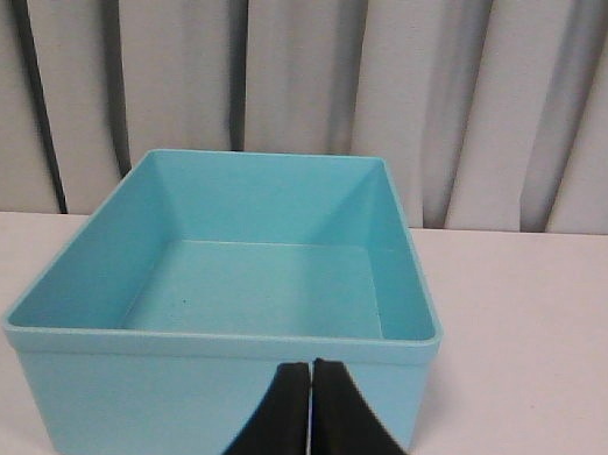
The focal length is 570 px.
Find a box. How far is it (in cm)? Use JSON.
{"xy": [225, 267], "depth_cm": 56.5}
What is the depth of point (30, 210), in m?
0.671
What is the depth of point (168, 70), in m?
0.569
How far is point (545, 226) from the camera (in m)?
0.680
